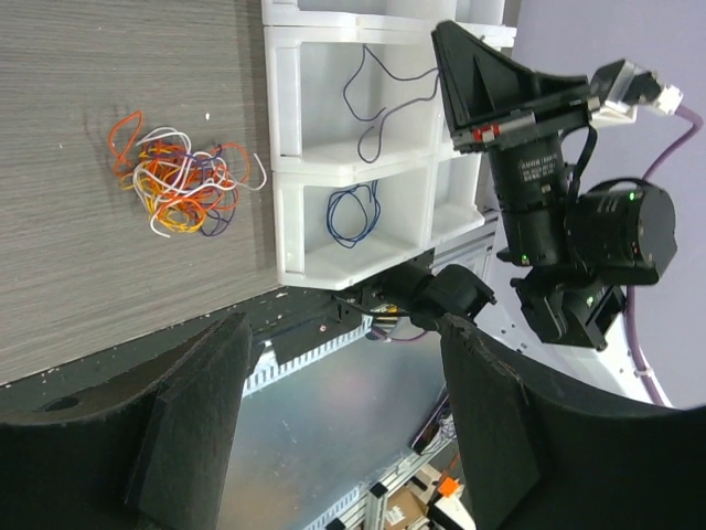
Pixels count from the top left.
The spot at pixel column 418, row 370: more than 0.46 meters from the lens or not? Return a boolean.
True

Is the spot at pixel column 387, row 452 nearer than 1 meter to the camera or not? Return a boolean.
True

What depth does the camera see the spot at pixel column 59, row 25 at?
0.281 meters.

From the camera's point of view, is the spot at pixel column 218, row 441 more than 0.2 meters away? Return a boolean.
False

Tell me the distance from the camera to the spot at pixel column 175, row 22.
0.328 meters.

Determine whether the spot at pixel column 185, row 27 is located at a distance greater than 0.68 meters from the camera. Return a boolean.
False

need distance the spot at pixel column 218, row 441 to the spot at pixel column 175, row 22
0.332 meters.

